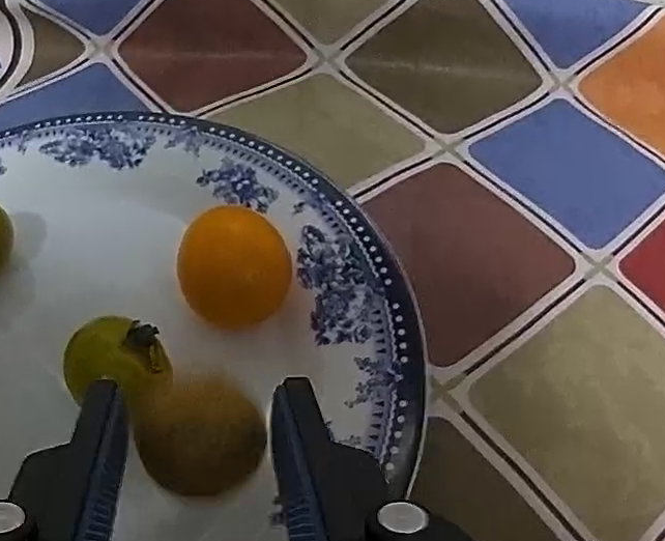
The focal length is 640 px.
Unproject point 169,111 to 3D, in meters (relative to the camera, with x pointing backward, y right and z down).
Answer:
(-0.259, -0.068, -0.068)

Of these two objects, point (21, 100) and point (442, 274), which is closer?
point (442, 274)

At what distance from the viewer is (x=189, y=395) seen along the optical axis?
0.365ft

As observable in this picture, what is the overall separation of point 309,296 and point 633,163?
0.156m

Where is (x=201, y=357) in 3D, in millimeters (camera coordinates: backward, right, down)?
(-179, -37, 25)

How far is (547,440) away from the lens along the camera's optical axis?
0.555ft

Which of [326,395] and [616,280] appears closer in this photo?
[326,395]

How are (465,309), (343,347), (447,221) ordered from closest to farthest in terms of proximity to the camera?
1. (343,347)
2. (465,309)
3. (447,221)

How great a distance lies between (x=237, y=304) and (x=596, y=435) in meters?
0.111

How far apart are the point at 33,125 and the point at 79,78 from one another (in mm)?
56

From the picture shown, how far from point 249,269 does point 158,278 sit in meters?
0.040

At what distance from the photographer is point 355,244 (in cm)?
19.6

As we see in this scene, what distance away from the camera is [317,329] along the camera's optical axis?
0.593 feet

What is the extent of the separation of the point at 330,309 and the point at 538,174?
0.360 feet

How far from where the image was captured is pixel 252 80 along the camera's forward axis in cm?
27.4

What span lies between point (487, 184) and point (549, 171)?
0.096 ft

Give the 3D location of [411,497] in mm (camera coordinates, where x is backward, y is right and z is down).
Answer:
(-158, 22, 58)

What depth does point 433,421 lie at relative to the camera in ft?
0.567

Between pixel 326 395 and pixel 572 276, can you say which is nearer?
pixel 326 395

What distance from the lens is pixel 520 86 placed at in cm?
27.2

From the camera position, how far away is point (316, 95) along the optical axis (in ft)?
0.878

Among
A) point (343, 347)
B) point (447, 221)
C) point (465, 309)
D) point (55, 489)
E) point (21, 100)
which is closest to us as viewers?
point (55, 489)

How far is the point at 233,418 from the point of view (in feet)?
0.365
